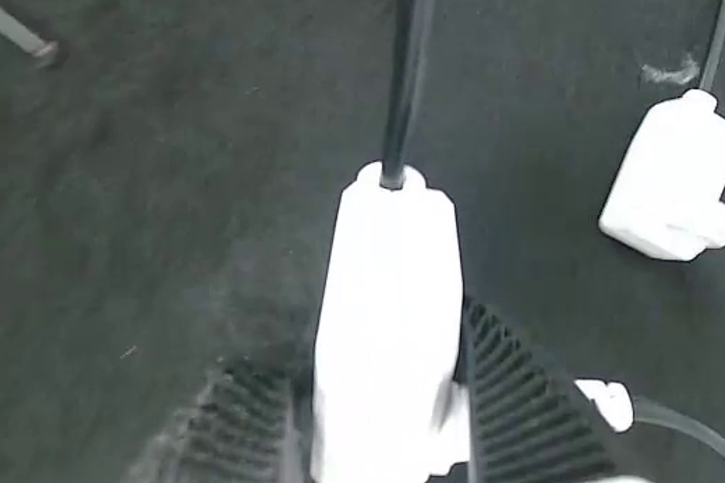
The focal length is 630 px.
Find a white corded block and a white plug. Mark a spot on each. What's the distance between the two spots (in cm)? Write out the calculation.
White corded block: at (386, 341), depth ≈ 10.8 cm
White plug: at (665, 210), depth ≈ 21.2 cm
Difference across the image ≈ 9.0 cm
Depth difference = 21.2 − 10.8 = 10.4 cm
Distance = √(difference across the image² + depth difference²) = √(9.0² + 10.4²) = 13.8 cm
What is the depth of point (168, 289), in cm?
18.1
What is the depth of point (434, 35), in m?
0.201
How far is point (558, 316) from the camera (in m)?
0.218
